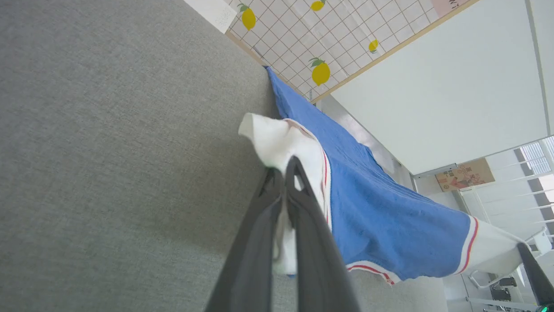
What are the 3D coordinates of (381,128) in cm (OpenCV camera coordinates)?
(63.9, -16.8, 132.0)

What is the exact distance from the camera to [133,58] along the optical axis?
7.69 inches

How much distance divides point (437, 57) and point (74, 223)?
4.014ft

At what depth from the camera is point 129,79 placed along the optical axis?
7.34 inches

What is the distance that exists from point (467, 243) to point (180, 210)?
0.39 metres

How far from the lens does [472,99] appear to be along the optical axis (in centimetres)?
105.4

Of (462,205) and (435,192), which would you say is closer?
(435,192)

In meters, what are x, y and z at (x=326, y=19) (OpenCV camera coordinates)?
(0.161, -0.446, 0.689)

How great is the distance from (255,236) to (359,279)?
30.8 centimetres

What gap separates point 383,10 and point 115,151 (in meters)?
0.80

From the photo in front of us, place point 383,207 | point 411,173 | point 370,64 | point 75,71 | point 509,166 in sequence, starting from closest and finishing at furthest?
point 75,71 → point 383,207 → point 370,64 → point 411,173 → point 509,166

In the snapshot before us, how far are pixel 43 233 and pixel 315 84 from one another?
0.91 m

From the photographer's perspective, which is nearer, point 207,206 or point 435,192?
point 207,206

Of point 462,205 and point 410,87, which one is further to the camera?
point 462,205

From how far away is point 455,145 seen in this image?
1.35 meters

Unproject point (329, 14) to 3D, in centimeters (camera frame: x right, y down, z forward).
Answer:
(17.0, -45.3, 67.6)

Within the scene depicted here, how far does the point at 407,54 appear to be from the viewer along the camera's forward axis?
916 mm

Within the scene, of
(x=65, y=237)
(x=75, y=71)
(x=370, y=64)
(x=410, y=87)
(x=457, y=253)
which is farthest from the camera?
(x=410, y=87)

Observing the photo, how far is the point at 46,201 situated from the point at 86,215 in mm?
24

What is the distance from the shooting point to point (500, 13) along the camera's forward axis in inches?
28.64

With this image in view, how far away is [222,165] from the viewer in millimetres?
218

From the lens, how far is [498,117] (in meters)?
1.12

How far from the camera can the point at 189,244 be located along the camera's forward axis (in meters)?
0.18
